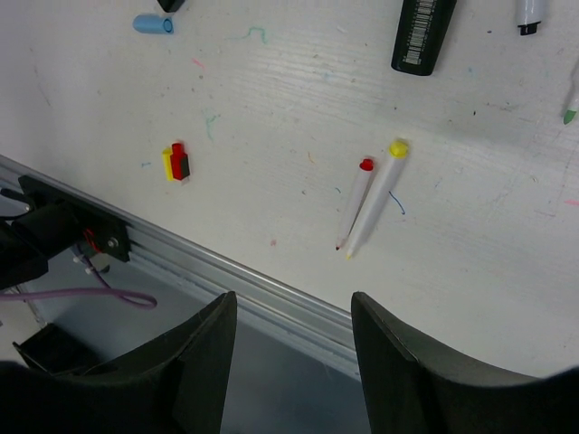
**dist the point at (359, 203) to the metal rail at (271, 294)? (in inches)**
6.4 inches

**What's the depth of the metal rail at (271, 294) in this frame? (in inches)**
15.1 inches

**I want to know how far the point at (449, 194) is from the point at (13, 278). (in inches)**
18.2 inches

